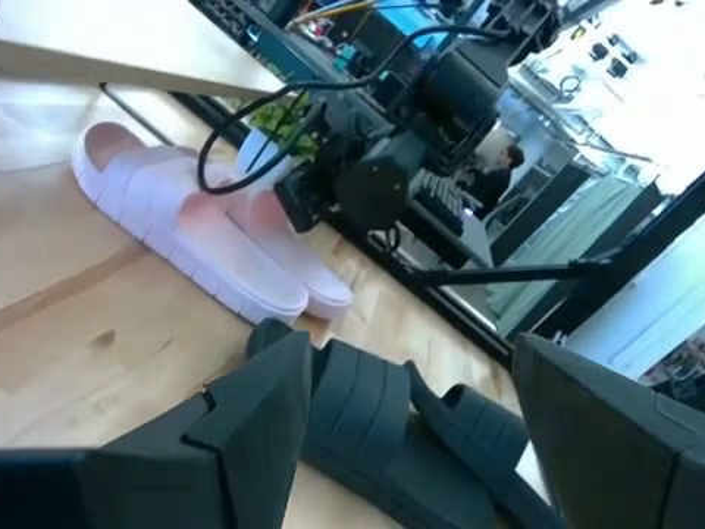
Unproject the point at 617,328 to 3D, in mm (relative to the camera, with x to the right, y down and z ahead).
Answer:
(1980, 477, 3451)

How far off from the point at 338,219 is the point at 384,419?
1.469 ft

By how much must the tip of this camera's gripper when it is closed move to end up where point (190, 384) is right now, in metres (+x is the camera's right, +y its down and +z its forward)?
(-0.124, 0.061, 0.217)

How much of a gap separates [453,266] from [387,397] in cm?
70.6

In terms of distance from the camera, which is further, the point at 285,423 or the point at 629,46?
the point at 629,46

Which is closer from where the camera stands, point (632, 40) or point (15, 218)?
point (15, 218)

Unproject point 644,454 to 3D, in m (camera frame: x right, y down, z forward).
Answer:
(0.039, 0.025, 0.061)

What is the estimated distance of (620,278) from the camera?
695 mm

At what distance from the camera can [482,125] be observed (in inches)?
16.16

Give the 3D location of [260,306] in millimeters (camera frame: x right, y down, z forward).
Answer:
(-78, 36, 409)

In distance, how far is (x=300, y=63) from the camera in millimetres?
977

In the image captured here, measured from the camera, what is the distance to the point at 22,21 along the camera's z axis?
0.685 feet

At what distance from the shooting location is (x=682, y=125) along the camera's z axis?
11.818 feet

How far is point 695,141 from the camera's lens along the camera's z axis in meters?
3.564

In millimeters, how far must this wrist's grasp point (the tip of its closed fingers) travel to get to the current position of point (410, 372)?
288

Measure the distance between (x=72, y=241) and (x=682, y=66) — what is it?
4.448 metres

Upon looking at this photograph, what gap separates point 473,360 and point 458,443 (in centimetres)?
32.9

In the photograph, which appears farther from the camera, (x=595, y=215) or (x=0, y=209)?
(x=595, y=215)

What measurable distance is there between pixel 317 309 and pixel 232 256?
0.347 ft

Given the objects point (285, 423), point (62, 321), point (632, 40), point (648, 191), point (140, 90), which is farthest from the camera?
point (632, 40)

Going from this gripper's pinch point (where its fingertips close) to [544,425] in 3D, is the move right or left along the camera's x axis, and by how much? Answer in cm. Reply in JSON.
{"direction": "right", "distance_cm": 2.2}

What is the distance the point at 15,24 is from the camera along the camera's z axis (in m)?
0.201

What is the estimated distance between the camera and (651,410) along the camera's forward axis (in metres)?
0.066

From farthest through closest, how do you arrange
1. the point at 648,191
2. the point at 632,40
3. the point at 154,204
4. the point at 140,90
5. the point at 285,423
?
1. the point at 632,40
2. the point at 648,191
3. the point at 140,90
4. the point at 154,204
5. the point at 285,423

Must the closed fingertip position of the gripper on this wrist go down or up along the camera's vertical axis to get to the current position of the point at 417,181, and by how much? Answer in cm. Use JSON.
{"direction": "up", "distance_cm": 9.1}

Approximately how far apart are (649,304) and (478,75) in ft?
11.847

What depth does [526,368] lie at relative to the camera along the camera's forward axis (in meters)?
0.097
